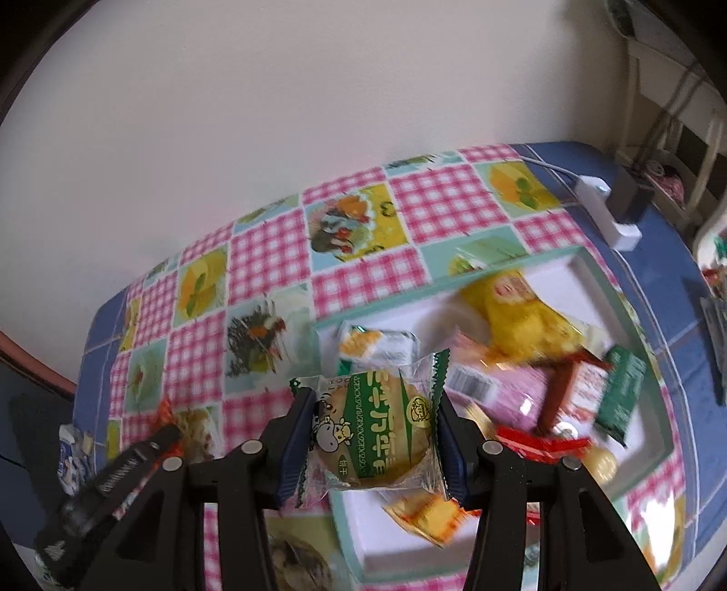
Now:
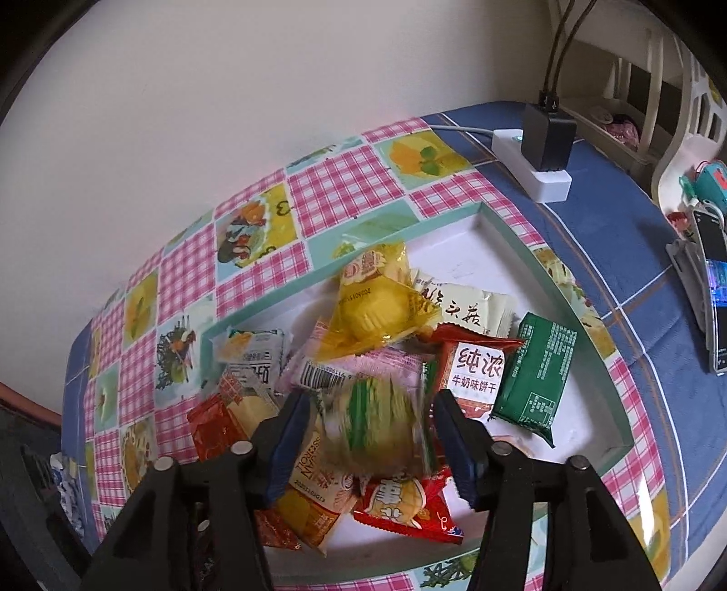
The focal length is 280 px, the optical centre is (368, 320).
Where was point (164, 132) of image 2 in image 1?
[262, 103]
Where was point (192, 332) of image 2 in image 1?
[280, 320]
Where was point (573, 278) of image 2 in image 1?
[637, 318]
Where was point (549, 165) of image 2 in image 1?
[626, 219]
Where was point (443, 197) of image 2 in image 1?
[542, 231]
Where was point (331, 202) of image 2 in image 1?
[440, 214]
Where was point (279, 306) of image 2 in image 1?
[401, 309]
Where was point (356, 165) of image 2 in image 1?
[460, 182]
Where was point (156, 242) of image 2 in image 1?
[224, 217]
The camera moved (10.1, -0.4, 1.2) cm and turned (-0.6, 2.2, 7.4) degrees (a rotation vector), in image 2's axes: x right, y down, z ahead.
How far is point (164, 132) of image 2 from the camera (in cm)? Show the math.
In image 1: (262, 103)
Lens distortion: too large to triangulate
Depth ~ 24.3 cm
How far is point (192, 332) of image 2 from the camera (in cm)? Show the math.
In image 1: (280, 320)
Lens distortion: too large to triangulate
Depth ~ 28.6 cm
